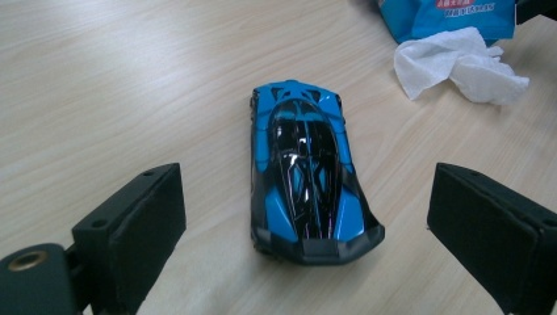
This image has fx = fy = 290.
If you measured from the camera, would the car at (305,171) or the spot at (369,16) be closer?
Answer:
car at (305,171)
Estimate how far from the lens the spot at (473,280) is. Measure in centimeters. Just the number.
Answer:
16.8
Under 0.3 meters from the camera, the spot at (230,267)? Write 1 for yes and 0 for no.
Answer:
1
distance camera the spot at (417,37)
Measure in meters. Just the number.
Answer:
0.291
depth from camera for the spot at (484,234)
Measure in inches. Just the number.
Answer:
2.9
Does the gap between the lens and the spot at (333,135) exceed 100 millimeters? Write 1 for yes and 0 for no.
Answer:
1
